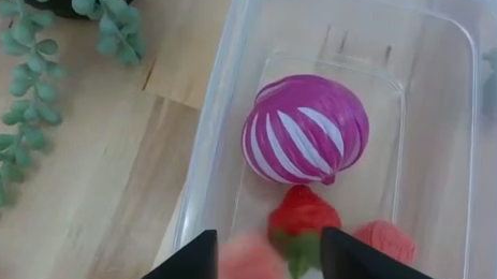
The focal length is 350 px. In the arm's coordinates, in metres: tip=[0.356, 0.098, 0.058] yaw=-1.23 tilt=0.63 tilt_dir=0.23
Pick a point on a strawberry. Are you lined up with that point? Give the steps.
Strawberry: at (302, 218)
Where the gripper would land if lowered straight down: (252, 252)
Error right in the picture ≈ 0.021 m
Error up in the picture ≈ 0.014 m
Picture right, in the arm's axes = (cos(yaw), sin(yaw)) = (cos(-1.23), sin(-1.23)) = (0.334, -0.942)
Picture up, in the arm's axes = (-sin(yaw), cos(yaw)) = (0.942, 0.334)
Move = error right × picture right + error up × picture up = 0.021 × (0.334, -0.942) + 0.014 × (0.942, 0.334) = (0.020, -0.015) m
Goal = tip + move = (0.356, 0.098) + (0.020, -0.015) = (0.376, 0.083) m
Length of the move = √(0.020² + (-0.015)²) = 0.025 m
Lined up (within 0.02 m)? 0.025 ≥ 0.02, so no
